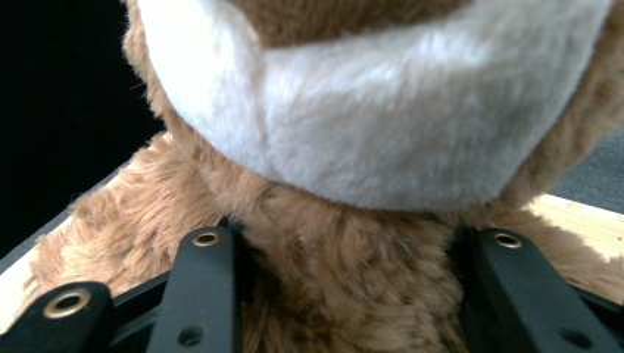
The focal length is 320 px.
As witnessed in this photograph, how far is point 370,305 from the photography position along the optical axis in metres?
0.07

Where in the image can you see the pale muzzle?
(368, 124)

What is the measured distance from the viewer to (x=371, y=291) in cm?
7.3

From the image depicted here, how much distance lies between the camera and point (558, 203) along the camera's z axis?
341mm

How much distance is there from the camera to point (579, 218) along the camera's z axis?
1.067 feet
